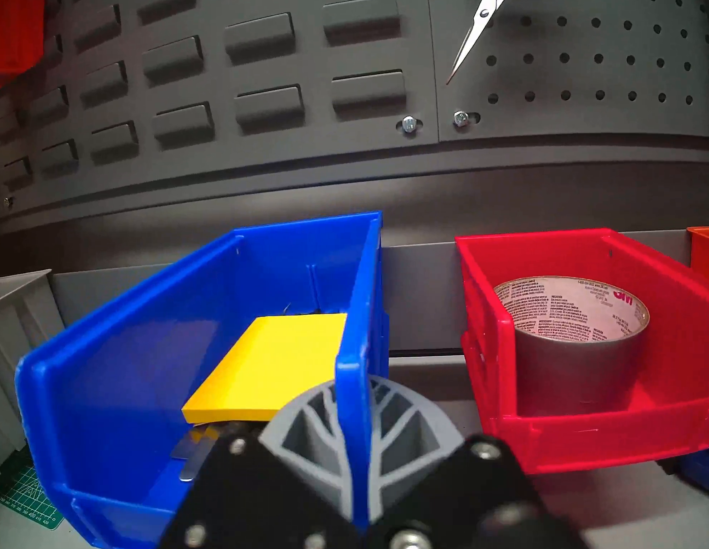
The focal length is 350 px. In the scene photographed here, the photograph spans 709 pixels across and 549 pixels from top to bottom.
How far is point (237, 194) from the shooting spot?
0.280 meters

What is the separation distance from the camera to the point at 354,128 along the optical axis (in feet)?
0.808

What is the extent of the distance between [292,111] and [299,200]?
0.070 metres

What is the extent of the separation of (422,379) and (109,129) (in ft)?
1.204

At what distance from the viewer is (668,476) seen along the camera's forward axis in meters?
0.190

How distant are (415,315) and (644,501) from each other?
0.662 feet

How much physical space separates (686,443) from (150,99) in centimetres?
39.5

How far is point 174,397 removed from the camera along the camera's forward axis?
0.500ft

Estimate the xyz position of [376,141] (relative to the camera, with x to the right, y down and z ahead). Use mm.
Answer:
(15, -96, 247)

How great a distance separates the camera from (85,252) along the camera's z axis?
1.070 feet

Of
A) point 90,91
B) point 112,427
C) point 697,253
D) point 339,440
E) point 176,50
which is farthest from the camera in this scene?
point 90,91

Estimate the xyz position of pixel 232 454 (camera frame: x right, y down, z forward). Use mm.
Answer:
(-26, 38, 70)

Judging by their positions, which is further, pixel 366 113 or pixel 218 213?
pixel 218 213

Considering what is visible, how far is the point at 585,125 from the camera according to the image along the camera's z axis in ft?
0.726

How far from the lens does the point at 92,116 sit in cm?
26.9

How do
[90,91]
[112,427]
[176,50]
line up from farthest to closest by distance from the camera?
[90,91] → [176,50] → [112,427]

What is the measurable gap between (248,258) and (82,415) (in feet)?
0.494

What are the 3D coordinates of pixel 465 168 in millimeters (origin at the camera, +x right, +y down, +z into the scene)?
(80, -77, 247)

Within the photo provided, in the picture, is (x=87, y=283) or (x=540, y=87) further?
(x=87, y=283)

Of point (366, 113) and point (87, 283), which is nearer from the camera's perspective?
point (366, 113)

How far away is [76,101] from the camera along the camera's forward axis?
0.873 feet

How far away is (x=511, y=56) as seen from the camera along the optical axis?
0.706ft

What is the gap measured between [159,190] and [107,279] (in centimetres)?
8.9
